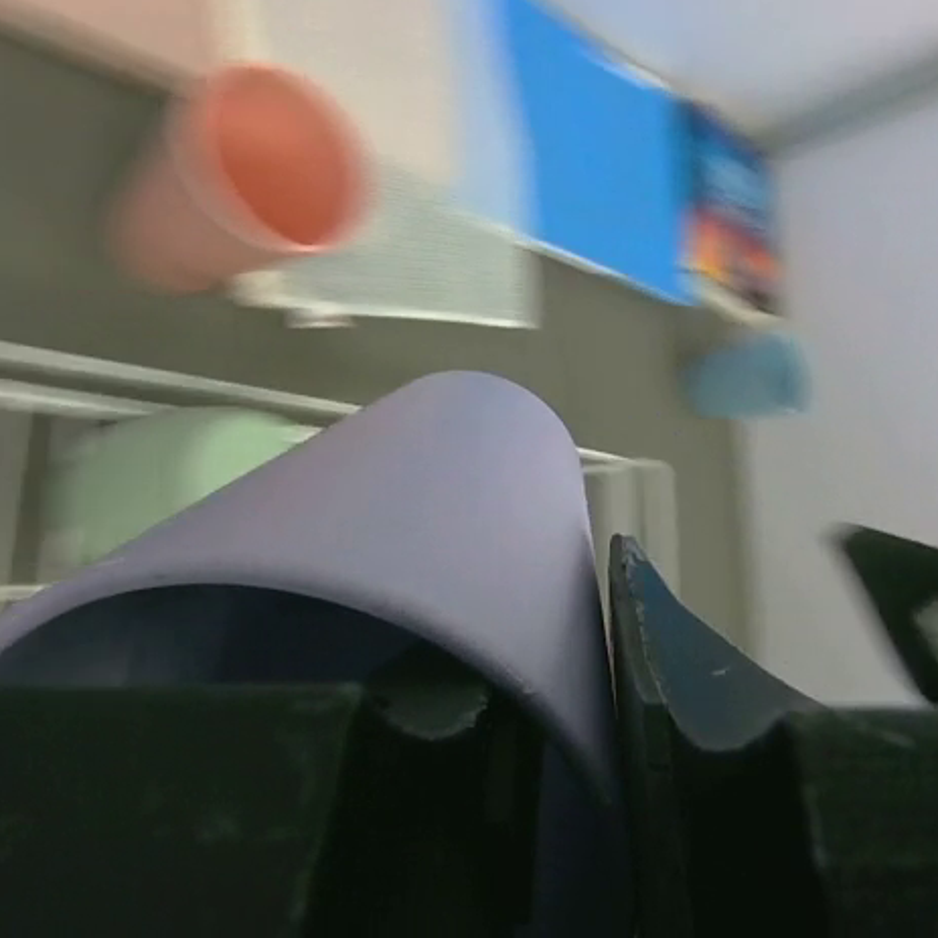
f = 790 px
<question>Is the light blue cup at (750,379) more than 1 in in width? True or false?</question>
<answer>True</answer>
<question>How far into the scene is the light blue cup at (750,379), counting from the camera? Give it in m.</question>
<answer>0.745 m, roughly.</answer>
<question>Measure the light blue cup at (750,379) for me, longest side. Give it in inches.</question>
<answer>I'd guess 4.9 in.</answer>
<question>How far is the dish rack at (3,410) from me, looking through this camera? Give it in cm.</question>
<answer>The dish rack at (3,410) sits about 37.2 cm away.</answer>
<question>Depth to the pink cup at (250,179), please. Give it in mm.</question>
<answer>Looks like 411 mm.</answer>
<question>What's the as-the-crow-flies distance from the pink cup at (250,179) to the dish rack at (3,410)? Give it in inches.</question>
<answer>Approximately 6.5 in.</answer>
